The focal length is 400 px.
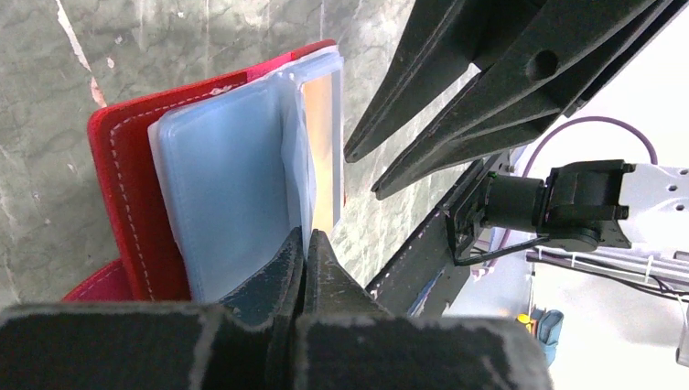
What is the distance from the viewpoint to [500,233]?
0.528 metres

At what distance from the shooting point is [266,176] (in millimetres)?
131

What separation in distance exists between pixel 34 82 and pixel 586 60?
0.180 m

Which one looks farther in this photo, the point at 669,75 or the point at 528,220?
the point at 669,75

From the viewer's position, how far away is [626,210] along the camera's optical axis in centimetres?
36.0

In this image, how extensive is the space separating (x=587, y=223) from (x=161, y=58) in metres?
0.389

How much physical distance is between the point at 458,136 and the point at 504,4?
53mm

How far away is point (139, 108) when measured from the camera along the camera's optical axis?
9.5 centimetres

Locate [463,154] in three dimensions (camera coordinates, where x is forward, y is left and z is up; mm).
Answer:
(174, -52, 18)

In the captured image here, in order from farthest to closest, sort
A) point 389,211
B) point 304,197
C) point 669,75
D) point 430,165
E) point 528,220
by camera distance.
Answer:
point 669,75 → point 528,220 → point 389,211 → point 430,165 → point 304,197

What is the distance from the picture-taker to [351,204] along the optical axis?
0.891 ft

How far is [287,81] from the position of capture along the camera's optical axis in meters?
0.137

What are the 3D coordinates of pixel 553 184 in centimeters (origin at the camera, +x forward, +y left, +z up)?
(43.1, -22.3, 1.1)

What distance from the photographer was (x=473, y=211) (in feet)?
1.472

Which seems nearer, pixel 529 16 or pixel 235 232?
pixel 235 232

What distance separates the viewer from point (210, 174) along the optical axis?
10.9cm

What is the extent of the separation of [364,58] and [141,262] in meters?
0.204

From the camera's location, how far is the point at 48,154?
0.410ft

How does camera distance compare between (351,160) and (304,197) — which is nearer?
(304,197)

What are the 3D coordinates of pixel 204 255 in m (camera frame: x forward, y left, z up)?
(0.113, 0.041, -0.018)

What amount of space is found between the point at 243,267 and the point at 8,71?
9.4 centimetres

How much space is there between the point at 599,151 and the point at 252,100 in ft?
2.277

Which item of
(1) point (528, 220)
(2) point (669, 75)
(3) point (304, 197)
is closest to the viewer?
(3) point (304, 197)
